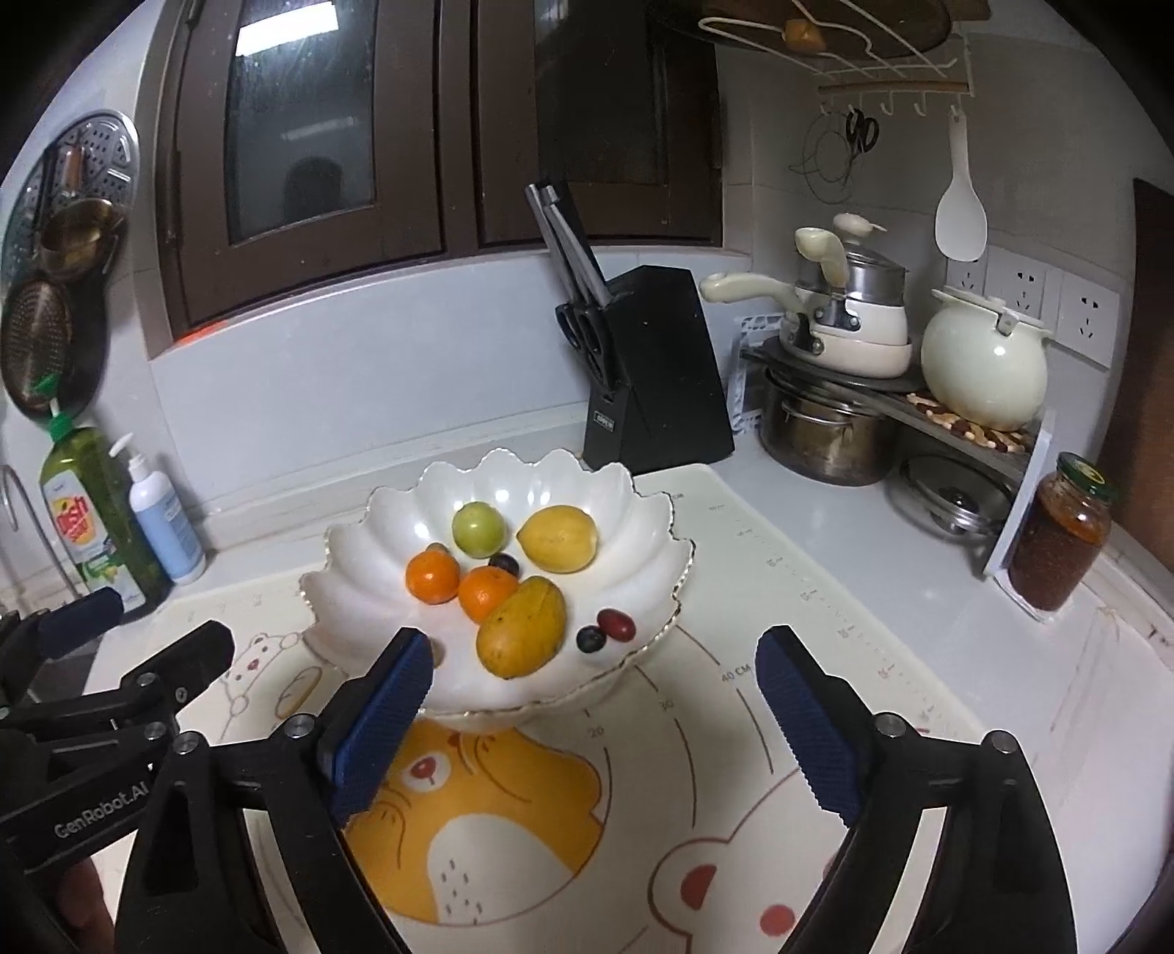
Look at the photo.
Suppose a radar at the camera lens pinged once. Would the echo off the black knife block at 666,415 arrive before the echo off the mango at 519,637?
No
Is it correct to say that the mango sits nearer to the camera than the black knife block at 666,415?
Yes
